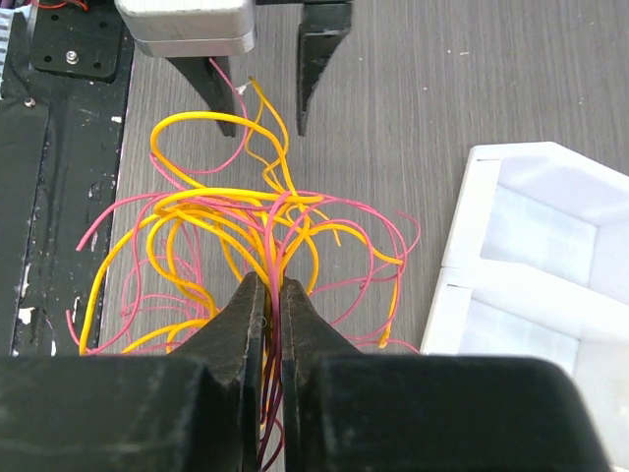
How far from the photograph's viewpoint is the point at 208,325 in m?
0.095

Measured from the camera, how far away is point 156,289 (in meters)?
0.341

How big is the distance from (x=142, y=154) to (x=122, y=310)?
133 mm

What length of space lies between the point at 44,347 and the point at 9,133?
0.177 meters

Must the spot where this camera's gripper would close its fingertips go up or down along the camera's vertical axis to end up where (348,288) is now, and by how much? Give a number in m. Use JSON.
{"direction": "down", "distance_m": 0.030}

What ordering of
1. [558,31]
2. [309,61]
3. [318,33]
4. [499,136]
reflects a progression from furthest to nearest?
[558,31] → [499,136] → [309,61] → [318,33]

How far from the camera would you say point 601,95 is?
0.501m

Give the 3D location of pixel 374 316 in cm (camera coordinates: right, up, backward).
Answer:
(5.3, -7.2, -38.5)

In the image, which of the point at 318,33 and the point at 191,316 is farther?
the point at 191,316

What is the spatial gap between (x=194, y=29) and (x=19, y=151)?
0.919ft

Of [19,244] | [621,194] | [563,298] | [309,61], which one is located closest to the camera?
[309,61]

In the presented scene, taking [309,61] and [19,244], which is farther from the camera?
[19,244]

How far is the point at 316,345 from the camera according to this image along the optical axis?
0.281 ft

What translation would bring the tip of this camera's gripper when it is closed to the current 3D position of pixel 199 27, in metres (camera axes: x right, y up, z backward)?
(-0.022, 0.084, 0.015)

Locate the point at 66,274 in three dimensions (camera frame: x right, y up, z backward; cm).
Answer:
(-19.9, -3.1, -32.4)

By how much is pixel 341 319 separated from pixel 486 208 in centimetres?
15.9

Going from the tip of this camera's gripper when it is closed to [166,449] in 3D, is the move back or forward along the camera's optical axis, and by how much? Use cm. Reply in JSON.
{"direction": "back", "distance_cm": 11.8}

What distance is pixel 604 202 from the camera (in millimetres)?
413

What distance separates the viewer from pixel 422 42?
1.488 feet

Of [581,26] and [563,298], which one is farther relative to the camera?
[581,26]

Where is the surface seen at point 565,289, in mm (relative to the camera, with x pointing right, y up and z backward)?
(196, -42, -347)

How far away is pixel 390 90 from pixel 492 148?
11.4cm

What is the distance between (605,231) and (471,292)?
0.192m

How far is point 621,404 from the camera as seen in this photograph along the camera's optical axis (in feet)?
1.214

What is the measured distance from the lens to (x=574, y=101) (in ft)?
1.608

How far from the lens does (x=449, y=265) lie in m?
0.375

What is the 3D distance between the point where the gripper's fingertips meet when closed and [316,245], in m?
0.235
